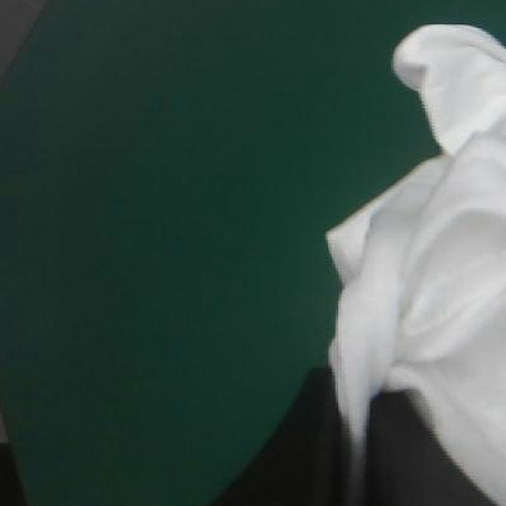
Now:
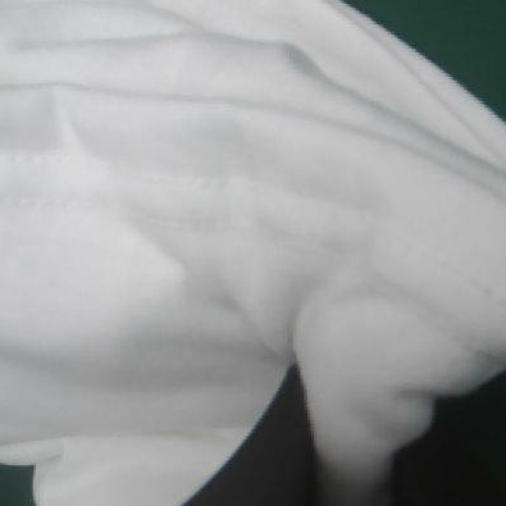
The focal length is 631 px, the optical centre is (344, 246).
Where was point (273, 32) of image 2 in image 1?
out of view
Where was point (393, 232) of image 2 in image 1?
out of view
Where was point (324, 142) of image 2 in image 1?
out of view
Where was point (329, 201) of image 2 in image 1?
out of view
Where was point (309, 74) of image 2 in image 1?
out of view
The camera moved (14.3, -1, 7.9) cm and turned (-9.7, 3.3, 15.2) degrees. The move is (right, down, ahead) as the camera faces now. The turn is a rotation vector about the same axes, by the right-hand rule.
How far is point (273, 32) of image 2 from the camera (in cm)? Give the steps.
In image 1: out of view, so can't triangulate
Depth by eye ≈ 12.7 cm
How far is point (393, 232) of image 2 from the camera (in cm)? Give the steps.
In image 1: out of view, so can't triangulate
Depth by eye ≈ 10.5 cm
